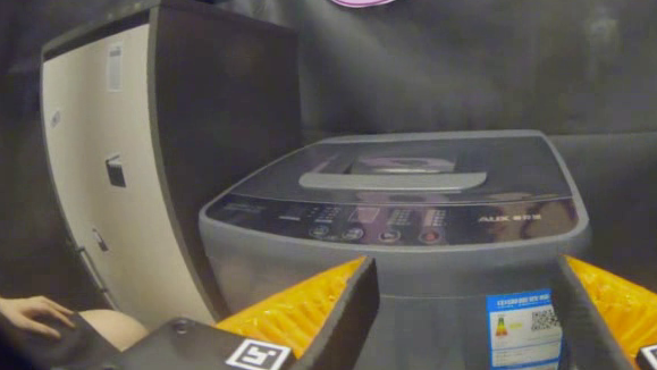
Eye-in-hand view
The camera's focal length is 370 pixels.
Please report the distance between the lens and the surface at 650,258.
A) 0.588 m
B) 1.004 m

A)

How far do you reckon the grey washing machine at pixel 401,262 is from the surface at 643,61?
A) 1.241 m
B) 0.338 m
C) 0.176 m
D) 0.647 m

D)

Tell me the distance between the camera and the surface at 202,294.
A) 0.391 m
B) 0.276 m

A)

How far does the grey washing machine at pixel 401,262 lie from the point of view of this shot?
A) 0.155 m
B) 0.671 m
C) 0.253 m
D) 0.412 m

C)

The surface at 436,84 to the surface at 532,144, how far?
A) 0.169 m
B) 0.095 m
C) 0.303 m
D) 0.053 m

C)

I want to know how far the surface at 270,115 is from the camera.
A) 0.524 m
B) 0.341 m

A)

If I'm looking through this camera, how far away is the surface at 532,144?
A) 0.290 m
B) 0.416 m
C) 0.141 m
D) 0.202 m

B)

